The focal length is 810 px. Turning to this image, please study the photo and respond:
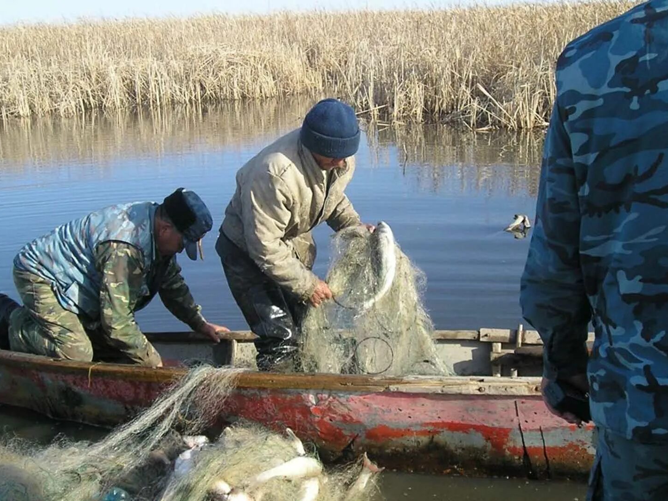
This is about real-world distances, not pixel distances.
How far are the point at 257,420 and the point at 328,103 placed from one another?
208 cm

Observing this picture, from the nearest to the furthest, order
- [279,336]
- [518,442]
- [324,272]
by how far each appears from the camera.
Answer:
[518,442] → [279,336] → [324,272]

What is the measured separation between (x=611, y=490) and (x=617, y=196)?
717mm

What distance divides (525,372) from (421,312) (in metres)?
0.93

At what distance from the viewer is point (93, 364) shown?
5535mm

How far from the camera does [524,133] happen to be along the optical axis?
14.9m

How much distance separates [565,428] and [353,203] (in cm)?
688

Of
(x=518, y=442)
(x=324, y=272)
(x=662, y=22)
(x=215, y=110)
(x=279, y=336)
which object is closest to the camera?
(x=662, y=22)

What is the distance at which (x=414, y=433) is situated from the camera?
495 centimetres

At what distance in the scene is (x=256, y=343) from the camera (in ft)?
19.4

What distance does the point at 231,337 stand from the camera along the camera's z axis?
640 cm

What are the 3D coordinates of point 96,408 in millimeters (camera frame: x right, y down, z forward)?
(-1681, 1119, 5777)

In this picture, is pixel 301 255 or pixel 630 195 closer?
pixel 630 195

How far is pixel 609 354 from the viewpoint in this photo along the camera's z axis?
1918 mm

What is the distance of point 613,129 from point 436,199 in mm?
9508

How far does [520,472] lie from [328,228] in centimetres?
570

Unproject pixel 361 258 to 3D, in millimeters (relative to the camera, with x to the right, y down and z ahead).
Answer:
(188, 55, 5538)

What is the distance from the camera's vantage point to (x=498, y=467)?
4.88 metres

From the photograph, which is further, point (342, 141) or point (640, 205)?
point (342, 141)

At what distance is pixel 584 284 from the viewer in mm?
2013

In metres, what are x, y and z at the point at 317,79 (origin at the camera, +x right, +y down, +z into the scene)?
(-0.48, -4.89, 23.22)

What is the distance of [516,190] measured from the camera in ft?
37.5

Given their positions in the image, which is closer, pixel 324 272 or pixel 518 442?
pixel 518 442
